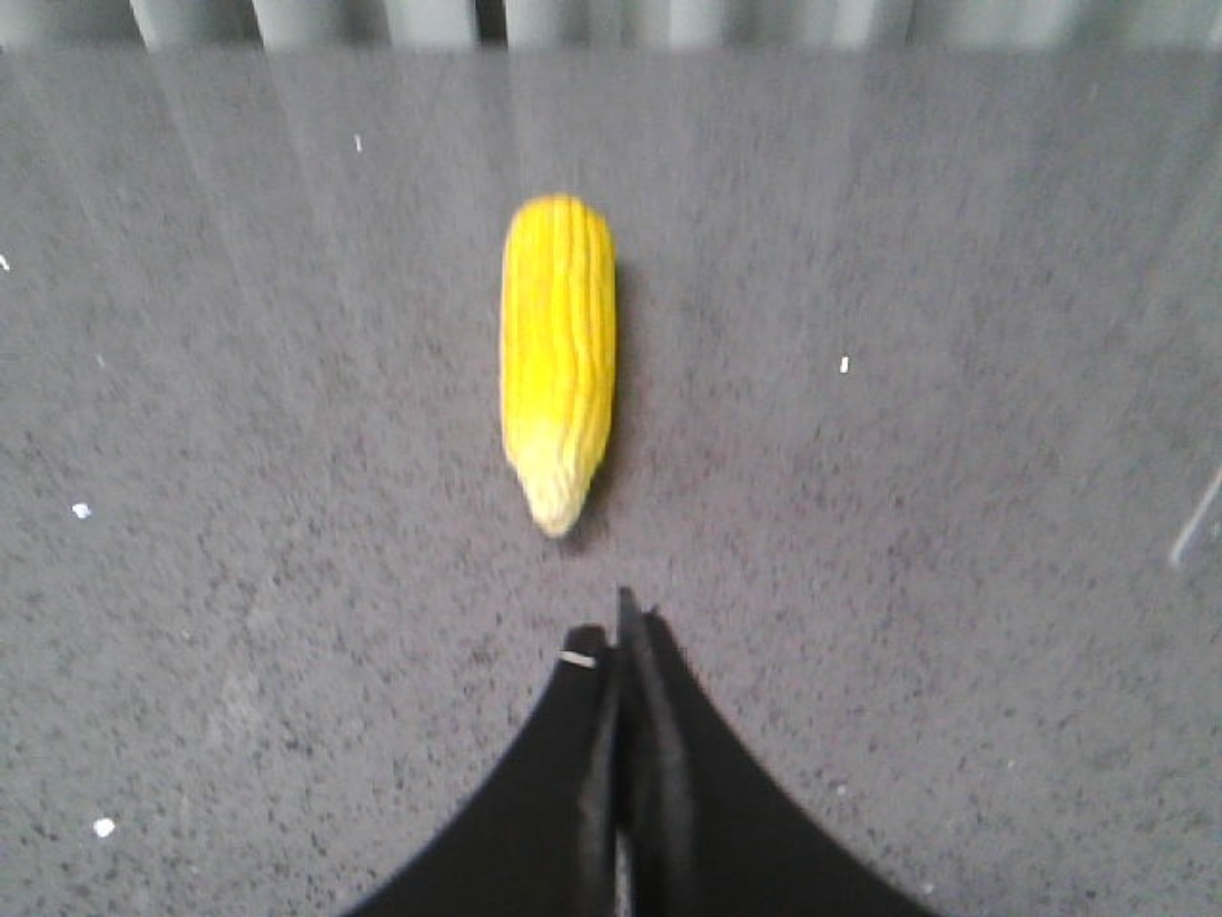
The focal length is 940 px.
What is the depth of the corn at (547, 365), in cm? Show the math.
Actual size ≈ 4.4 cm
Edges: (503, 365), (613, 365)
Size in the image = 613 − 503 = 110 px
Depth = focal length × actual size ÷ size in the image = 940 × 4.4 ÷ 110 = 37.6 cm
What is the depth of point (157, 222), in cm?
50.8
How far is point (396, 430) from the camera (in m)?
0.397
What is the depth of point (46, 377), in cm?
42.0
